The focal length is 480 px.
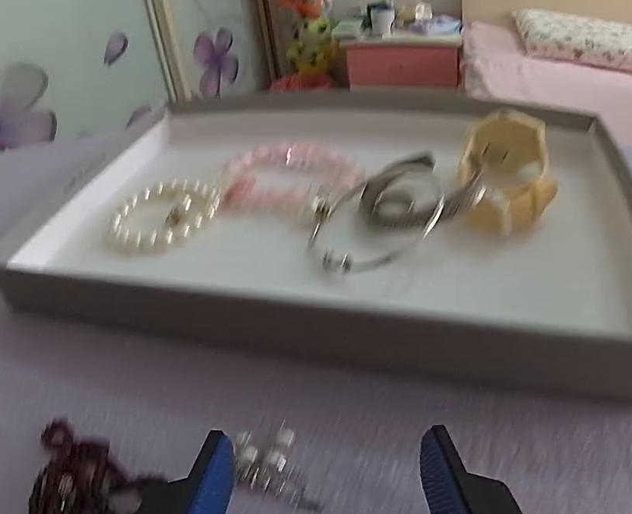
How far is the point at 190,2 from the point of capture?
146.4 cm

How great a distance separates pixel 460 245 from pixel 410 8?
74.02 inches

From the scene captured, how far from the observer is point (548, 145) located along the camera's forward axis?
0.28 metres

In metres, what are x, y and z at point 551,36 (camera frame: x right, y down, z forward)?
(0.801, -0.793, 1.407)

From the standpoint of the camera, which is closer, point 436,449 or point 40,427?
point 436,449

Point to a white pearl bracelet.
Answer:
(163, 217)

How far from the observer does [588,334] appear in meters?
0.13

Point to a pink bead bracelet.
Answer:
(291,174)

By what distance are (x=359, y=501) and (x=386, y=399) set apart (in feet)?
0.13

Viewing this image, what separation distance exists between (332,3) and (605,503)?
7.305 ft

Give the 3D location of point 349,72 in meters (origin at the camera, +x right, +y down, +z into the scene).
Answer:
(0.131, -0.748, 1.835)

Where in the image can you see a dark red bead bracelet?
(69,491)

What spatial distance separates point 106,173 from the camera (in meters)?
0.31

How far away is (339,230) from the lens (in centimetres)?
24.6

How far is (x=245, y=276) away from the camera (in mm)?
228

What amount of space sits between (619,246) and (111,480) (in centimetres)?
24.8

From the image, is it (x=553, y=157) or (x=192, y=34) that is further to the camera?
(x=192, y=34)

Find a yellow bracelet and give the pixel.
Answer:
[509, 178]

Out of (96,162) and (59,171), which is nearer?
(96,162)

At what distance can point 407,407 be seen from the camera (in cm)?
16.1

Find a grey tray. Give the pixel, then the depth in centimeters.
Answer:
[330, 322], 16.0 centimeters

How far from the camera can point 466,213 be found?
23.3 centimetres
